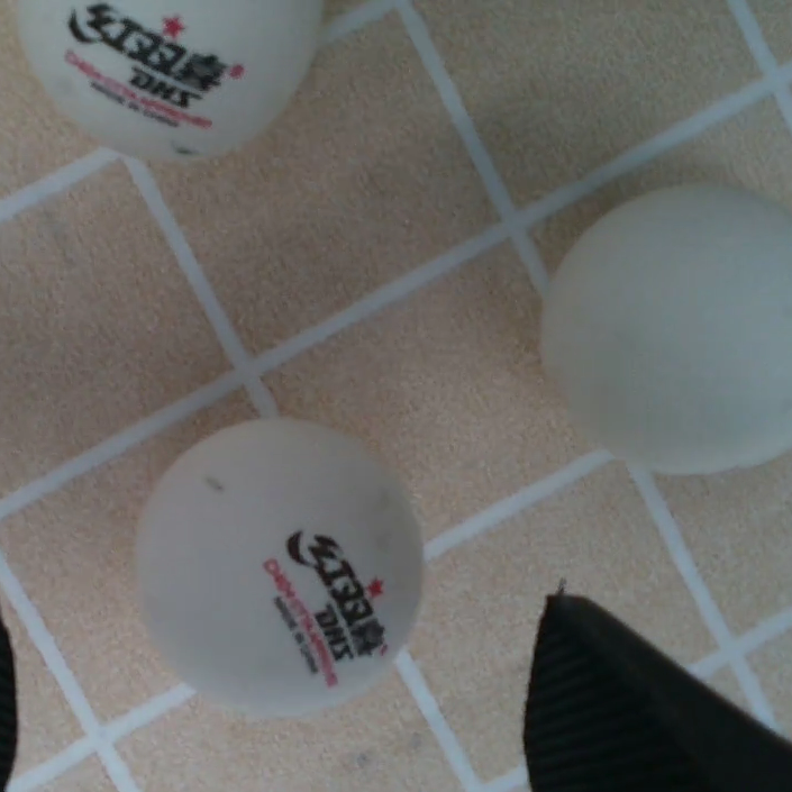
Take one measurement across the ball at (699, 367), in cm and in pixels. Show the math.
Physical span ≈ 3.9 cm
Edge pixels: (699, 184), (699, 473)
Apparent span = 473 − 184 = 289 px
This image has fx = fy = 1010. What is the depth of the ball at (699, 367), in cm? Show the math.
Distance from the camera = focal length × physical span ÷ apparent span = 1010 × 3.9 ÷ 289 = 13.6 cm
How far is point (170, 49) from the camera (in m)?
0.120
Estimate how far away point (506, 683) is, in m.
0.166
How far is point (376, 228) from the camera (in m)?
0.160
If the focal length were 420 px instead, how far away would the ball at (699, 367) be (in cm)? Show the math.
Distance from the camera = focal length × physical span ÷ apparent span = 420 × 3.9 ÷ 289 = 5.7 cm
